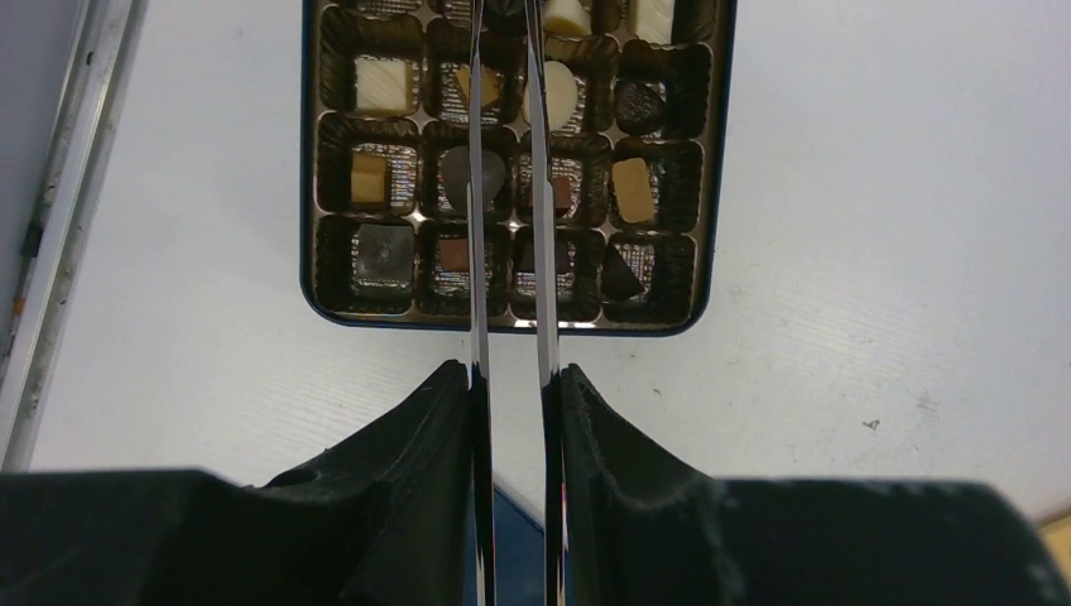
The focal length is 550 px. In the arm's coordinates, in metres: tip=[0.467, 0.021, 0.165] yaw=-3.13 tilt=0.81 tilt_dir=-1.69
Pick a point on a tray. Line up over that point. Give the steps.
Tray: pixel (411, 30)
Where the gripper would land: (489, 317)
Offset right in the picture ≈ -0.036 m
Offset up in the picture ≈ 0.131 m
Picture right, in the arm's axes = (cos(yaw), sin(yaw)) = (cos(-3.13), sin(-3.13)) = (-1.000, -0.012)
Picture up, in the arm's axes = (-sin(yaw), cos(yaw)) = (0.012, -1.000)
Move = offset right · picture right + offset up · picture up = -0.036 · (-1.000, -0.012) + 0.131 · (0.012, -1.000) = (0.038, -0.131) m
New position = tip + move = (0.467, 0.021) + (0.038, -0.131) = (0.505, -0.110) m
Distance to move = √(0.038² + (-0.131)²) = 0.136 m
Lined up already (within 0.02 m)? 0.136 ≥ 0.02, so no
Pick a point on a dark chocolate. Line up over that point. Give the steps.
Dark chocolate: pixel (623, 287)
Where the gripper would land: (489, 317)
Offset right in the picture ≈ 0.065 m
Offset up in the picture ≈ 0.018 m
Picture right, in the arm's axes = (cos(yaw), sin(yaw)) = (cos(-3.13), sin(-3.13)) = (-1.000, -0.012)
Picture up, in the arm's axes = (-sin(yaw), cos(yaw)) = (0.012, -1.000)
Move = offset right · picture right + offset up · picture up = 0.065 · (-1.000, -0.012) + 0.018 · (0.012, -1.000) = (-0.065, -0.019) m
New position = tip + move = (0.467, 0.021) + (-0.065, -0.019) = (0.402, 0.002) m
Distance to move = √((-0.065)² + (-0.019)²) = 0.068 m
Lined up already (within 0.02 m)? 0.068 ≥ 0.02, so no
